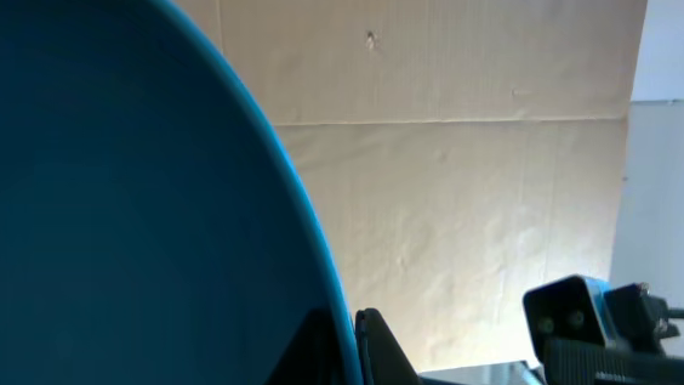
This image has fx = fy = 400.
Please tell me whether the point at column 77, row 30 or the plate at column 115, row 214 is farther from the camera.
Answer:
The plate at column 115, row 214
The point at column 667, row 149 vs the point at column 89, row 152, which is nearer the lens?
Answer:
The point at column 89, row 152
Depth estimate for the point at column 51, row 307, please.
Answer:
Around 13.7 cm
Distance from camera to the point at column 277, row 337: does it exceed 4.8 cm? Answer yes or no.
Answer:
Yes
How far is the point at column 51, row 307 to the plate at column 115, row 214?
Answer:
Around 4.4 cm
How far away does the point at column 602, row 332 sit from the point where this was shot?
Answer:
Around 18.8 cm
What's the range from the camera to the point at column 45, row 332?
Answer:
Around 13.8 cm
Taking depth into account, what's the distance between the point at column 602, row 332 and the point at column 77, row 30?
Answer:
Around 24.2 cm
